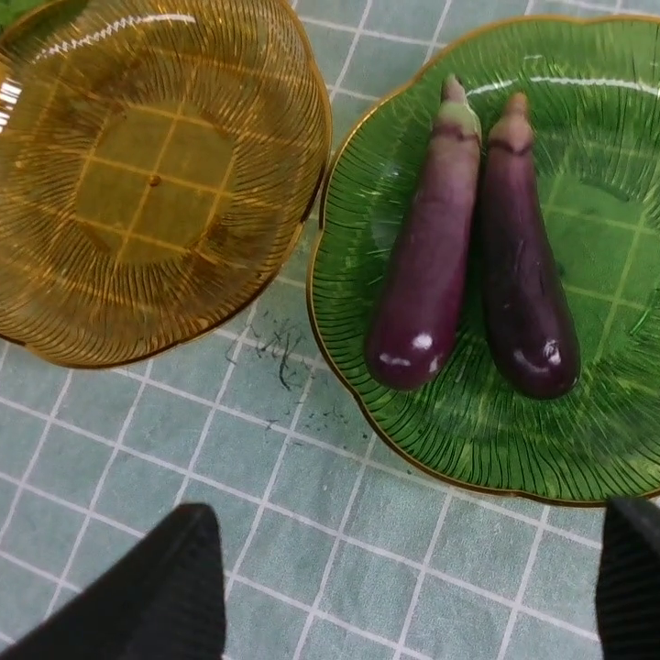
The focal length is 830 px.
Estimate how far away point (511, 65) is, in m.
0.43
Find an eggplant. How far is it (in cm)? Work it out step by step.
Position in the image: (421, 296)
Edges: (397, 390), (470, 108)
Size in pixels = sqrt((470 - 397)^2 + (390 - 108)^2) = 291 px
Actual size: about 15.3 cm
Distance from the camera = focal length * actual size / size in pixels = 830 * 15.3 / 291 = 43.6 cm
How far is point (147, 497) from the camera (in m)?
0.46
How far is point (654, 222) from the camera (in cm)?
42.7
